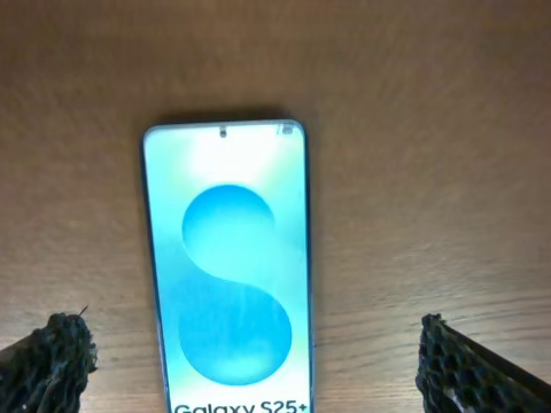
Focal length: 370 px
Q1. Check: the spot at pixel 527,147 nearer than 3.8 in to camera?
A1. No.

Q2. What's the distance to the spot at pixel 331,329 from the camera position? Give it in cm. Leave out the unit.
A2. 19.4

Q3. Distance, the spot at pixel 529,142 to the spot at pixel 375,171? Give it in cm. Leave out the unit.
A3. 7.6

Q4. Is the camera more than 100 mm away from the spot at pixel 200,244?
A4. Yes.

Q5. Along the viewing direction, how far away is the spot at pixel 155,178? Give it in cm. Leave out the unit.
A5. 16.7

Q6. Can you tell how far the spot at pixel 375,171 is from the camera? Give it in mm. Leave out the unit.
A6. 181

